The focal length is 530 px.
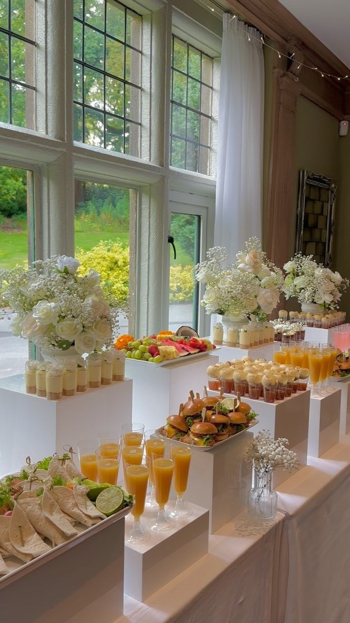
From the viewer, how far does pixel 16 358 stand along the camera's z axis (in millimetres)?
3031

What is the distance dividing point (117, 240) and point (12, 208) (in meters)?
0.91

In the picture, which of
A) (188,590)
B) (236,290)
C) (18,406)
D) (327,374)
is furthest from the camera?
(236,290)

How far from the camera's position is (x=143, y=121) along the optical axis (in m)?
3.66

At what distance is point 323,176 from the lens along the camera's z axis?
5.70 meters

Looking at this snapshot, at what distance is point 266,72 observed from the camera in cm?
462

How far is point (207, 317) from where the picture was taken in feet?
14.8

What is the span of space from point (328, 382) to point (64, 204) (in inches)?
67.8

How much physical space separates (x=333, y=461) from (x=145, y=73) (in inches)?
111

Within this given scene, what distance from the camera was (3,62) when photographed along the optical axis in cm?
276

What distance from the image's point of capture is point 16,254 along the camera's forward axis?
296 cm

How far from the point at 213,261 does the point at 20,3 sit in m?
1.72

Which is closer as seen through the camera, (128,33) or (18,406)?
(18,406)

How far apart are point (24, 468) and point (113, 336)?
2.91 ft

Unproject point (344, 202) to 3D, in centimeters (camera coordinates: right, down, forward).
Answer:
(200, -128, 627)

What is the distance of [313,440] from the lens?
2176mm

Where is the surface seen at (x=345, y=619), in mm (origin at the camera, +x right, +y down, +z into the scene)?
(682, 1227, 2119)

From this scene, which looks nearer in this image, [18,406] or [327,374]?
[18,406]

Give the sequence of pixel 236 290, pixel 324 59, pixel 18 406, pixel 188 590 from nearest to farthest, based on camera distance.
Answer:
1. pixel 188 590
2. pixel 18 406
3. pixel 236 290
4. pixel 324 59

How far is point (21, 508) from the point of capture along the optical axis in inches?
42.2

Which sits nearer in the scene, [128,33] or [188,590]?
[188,590]

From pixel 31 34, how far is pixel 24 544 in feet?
9.00

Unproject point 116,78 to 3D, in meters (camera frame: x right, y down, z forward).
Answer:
(-0.38, -1.51, 3.45)
